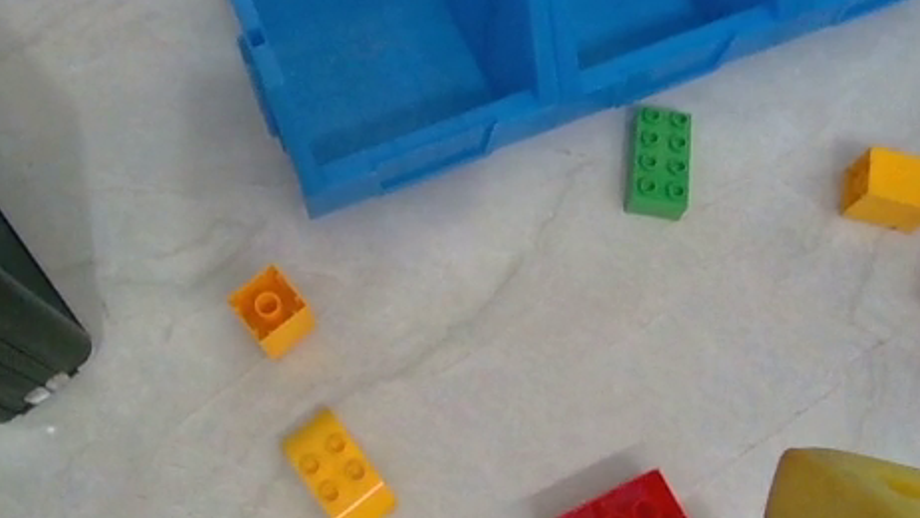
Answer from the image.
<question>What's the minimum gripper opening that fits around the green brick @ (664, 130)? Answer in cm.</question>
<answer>3.2 cm or so.</answer>
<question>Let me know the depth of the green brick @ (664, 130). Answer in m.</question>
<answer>I'd say 0.465 m.</answer>
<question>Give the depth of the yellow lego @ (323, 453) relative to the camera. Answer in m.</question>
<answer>I'd estimate 0.396 m.</answer>
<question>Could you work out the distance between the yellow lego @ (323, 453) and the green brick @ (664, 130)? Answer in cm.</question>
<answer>It comes to 27.1 cm.</answer>
